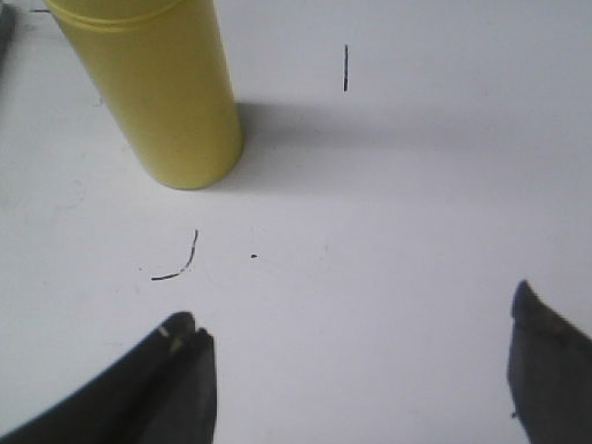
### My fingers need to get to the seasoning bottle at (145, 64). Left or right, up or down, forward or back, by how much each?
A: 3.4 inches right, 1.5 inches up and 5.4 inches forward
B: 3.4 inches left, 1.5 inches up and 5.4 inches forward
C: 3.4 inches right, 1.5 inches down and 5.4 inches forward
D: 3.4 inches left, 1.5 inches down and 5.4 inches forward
B: 3.4 inches left, 1.5 inches up and 5.4 inches forward

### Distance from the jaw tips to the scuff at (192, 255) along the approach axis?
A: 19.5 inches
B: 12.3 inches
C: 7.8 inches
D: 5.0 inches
C: 7.8 inches

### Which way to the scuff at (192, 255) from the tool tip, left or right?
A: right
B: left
B: left

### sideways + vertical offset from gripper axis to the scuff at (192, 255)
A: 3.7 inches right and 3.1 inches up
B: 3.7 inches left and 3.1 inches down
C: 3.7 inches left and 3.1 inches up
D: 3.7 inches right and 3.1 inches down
B: 3.7 inches left and 3.1 inches down

